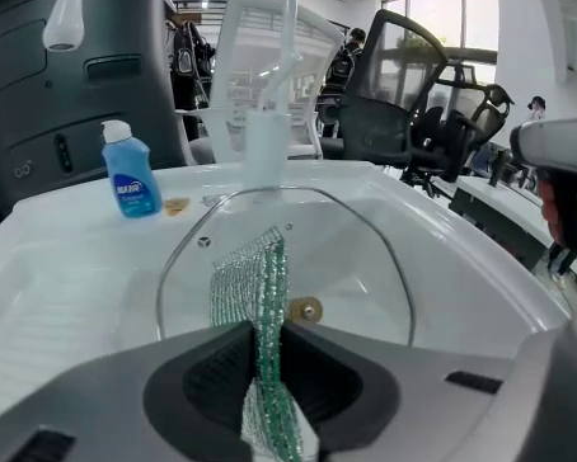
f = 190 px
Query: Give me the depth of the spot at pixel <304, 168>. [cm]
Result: 33 centimeters
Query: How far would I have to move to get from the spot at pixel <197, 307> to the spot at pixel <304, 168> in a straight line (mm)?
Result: 287 millimeters
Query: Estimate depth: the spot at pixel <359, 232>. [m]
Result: 0.32 meters
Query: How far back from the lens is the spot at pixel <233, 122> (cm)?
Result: 54 centimeters
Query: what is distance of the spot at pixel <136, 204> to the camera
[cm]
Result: 18 centimeters
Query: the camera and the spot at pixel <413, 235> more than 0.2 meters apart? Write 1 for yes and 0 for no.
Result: 1
